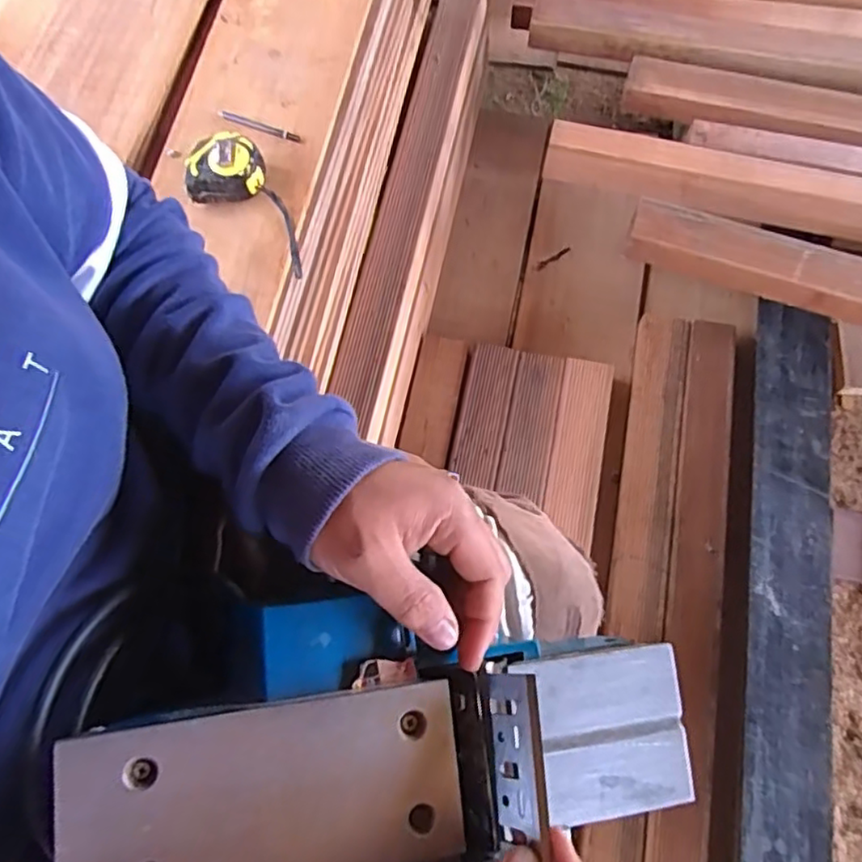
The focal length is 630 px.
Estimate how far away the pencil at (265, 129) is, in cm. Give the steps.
Opposite edges: (219, 113), (301, 140)
Actual span across the line of sight ≈ 10.4 cm
Apparent span = √((301 - 219)² + (140 - 113)²) = 86 px
Distance from the camera = focal length · actual span / apparent span = 630 · 10.4 / 86 = 76.2 cm
